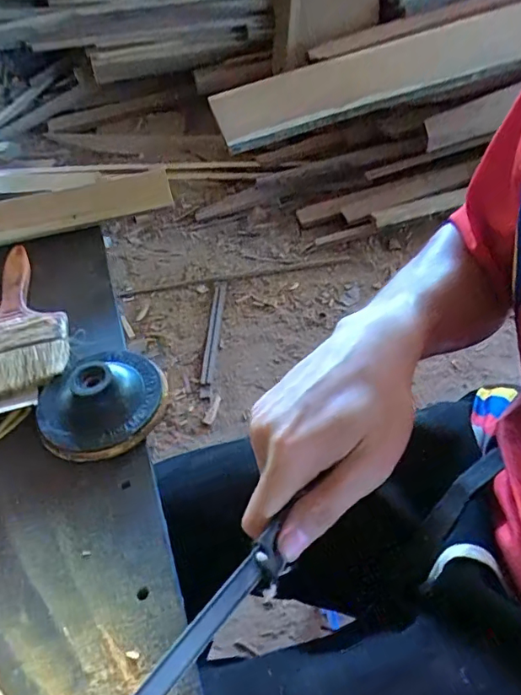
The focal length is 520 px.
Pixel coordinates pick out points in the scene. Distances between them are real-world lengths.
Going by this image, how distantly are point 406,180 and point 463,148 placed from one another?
0.191 meters

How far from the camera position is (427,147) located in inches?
62.54

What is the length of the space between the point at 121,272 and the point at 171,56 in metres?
0.836

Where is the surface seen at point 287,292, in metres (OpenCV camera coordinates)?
(0.078, -0.163, 1.521)

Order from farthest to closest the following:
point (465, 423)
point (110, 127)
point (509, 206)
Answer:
point (110, 127) → point (465, 423) → point (509, 206)

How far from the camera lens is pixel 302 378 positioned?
0.292 m

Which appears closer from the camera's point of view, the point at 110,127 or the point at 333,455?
the point at 333,455

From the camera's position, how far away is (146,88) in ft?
6.746

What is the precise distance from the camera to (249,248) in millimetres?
1679

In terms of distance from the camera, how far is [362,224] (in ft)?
5.365

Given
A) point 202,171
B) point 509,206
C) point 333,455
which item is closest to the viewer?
point 333,455

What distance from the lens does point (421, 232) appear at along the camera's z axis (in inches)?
61.52

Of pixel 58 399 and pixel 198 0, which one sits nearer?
pixel 58 399

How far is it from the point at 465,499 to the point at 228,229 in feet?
4.680

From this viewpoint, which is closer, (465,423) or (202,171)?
(465,423)

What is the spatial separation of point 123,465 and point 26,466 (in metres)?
0.065

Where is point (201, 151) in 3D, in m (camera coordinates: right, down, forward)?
(-0.242, -0.808, 2.126)

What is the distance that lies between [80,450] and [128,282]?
4.492 feet

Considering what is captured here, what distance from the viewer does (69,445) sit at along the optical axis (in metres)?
0.340

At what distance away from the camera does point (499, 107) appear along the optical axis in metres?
1.582

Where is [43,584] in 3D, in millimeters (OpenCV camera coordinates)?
(-123, 134, 292)

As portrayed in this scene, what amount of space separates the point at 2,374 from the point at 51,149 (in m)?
1.993

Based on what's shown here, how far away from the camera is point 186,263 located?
1.675m
